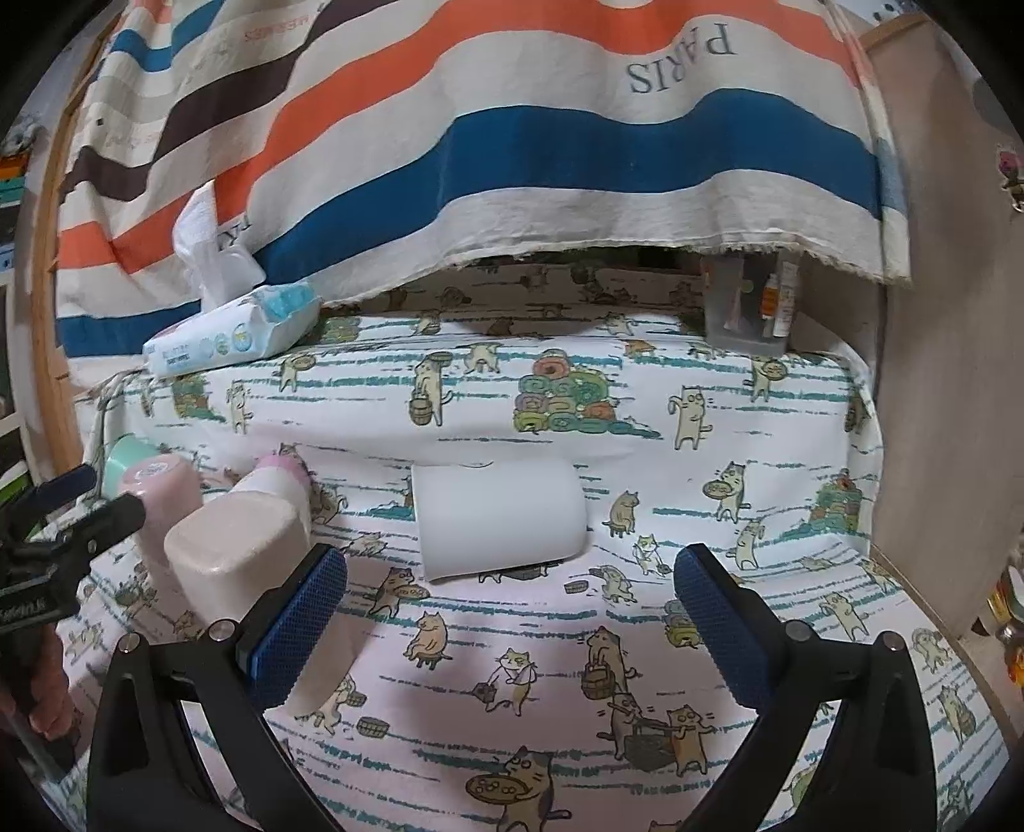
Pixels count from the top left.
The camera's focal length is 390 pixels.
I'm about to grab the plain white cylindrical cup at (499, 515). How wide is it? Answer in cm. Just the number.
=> 7.2
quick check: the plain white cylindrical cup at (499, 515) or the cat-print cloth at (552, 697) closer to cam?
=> cat-print cloth
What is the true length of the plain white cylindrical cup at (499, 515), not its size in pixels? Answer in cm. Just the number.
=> 10.8
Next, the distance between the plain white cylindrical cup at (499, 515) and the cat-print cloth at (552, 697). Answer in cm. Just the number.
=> 11.4
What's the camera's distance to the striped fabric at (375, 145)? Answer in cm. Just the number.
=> 26.5
